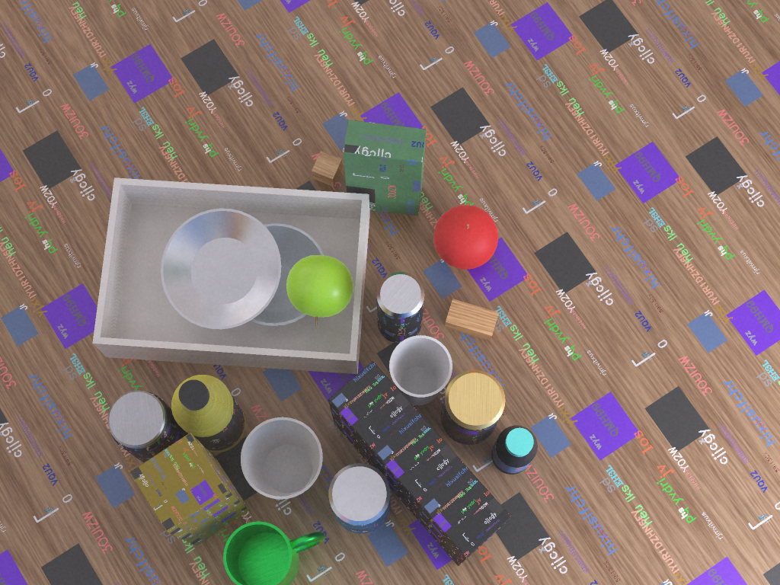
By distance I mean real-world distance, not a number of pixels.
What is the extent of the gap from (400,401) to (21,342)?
0.490 metres

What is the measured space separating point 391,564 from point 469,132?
0.537 meters

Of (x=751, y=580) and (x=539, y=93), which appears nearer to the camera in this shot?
(x=751, y=580)

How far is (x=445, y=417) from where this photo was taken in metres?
1.433

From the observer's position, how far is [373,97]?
1619mm

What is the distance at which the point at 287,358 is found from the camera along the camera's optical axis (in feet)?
4.809

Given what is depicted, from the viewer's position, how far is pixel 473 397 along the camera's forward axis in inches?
54.95

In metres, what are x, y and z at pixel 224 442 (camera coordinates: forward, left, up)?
(1.453, 0.187, -0.170)

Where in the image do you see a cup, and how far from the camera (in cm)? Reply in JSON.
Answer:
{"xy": [281, 458], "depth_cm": 149.7}

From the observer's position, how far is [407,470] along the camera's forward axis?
4.378 ft

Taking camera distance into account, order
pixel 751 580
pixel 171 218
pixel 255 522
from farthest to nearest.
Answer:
pixel 171 218, pixel 751 580, pixel 255 522

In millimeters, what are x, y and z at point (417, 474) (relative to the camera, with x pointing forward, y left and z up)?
(1333, -29, -189)

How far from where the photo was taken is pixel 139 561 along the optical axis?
1.470m

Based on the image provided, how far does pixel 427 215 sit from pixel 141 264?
35.3cm

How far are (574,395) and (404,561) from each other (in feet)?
0.913

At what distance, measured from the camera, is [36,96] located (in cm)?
161.9

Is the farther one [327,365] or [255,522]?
[327,365]

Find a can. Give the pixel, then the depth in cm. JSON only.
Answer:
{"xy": [472, 407], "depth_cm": 139.3}

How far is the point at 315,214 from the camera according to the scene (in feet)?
5.144
